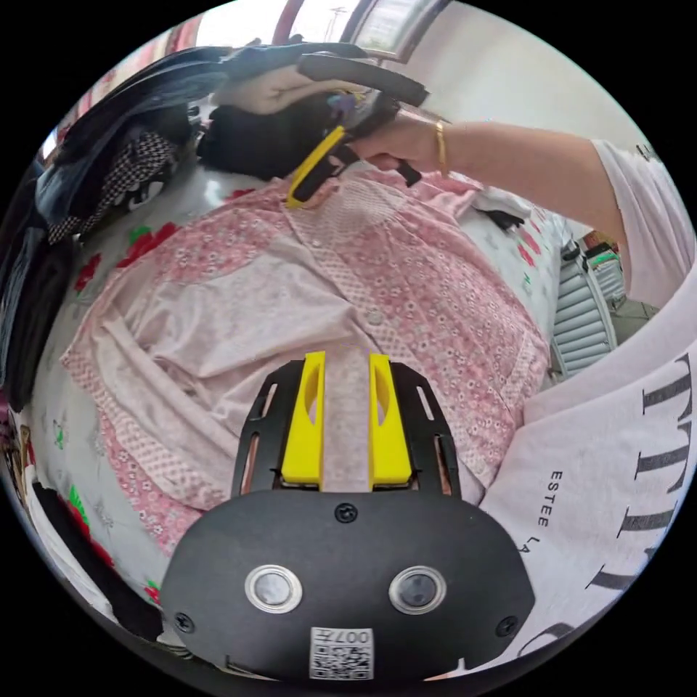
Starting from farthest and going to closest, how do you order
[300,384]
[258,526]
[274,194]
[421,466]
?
[274,194] > [300,384] > [421,466] > [258,526]

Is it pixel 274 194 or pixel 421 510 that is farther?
pixel 274 194

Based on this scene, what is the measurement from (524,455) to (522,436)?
0.037m

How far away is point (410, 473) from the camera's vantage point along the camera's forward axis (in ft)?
0.203

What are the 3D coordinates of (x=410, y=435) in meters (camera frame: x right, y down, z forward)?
(0.022, 0.031, 0.074)

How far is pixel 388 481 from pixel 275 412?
0.052 m

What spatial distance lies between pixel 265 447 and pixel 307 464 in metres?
0.017

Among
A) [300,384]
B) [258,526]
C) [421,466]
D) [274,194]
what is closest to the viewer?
[258,526]

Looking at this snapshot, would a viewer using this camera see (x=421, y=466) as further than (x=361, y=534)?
Yes

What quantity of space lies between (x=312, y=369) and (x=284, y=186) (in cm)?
30.1

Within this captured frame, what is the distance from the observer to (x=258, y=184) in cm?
23.7

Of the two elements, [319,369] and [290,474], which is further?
[319,369]

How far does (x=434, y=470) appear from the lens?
62 mm

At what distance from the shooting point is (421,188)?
0.308 m

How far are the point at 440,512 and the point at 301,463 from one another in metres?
0.047

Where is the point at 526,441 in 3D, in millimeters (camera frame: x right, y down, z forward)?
(238, 121, 205)

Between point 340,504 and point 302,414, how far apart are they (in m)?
0.040

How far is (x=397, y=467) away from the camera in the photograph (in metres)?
0.063

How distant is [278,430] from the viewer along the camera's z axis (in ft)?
0.238

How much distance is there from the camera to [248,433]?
7.1cm

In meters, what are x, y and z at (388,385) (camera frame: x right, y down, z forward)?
(0.017, 0.015, 0.096)

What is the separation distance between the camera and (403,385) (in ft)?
0.314

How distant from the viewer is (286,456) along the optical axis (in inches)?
2.56
